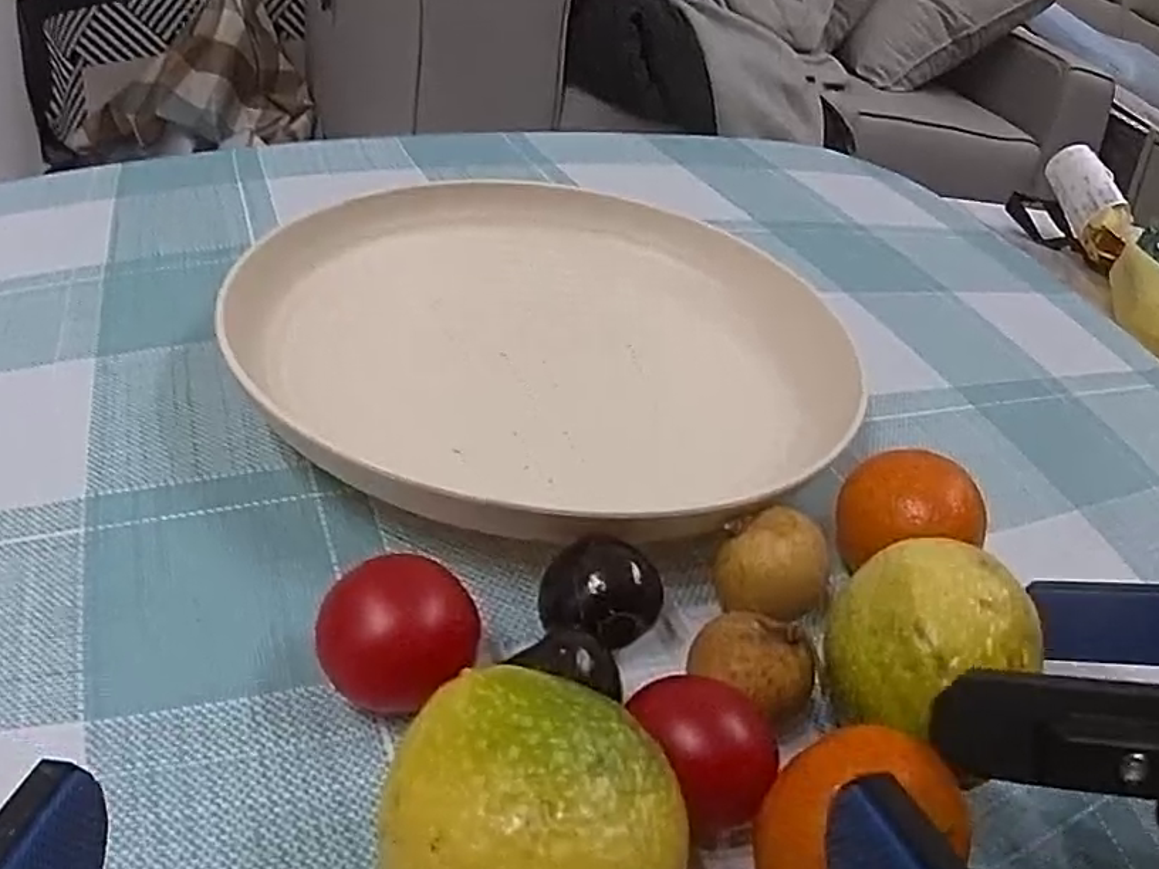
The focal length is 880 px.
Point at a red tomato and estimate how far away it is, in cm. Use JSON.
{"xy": [395, 632], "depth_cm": 16.1}
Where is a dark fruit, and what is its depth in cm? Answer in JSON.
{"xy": [600, 587], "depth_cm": 17.8}
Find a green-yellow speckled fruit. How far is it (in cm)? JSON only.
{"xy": [529, 824], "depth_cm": 11.0}
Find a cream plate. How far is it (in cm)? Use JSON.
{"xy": [497, 357], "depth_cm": 27.3}
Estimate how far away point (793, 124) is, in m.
0.982
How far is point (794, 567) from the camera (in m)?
0.184
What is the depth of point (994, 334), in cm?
33.6
